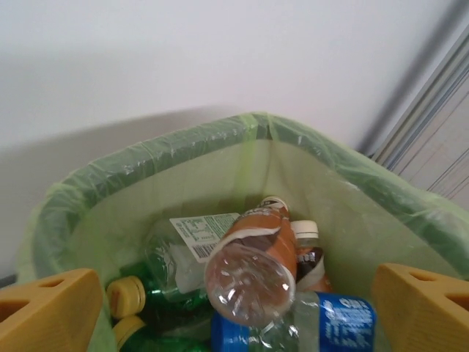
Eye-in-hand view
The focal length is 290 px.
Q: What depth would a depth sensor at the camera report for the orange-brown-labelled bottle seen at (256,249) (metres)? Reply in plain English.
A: It's roughly 0.172m from the lens.
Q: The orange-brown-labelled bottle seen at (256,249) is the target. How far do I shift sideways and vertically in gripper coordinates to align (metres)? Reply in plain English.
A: Move the gripper 0.014m to the right and 0.045m down.
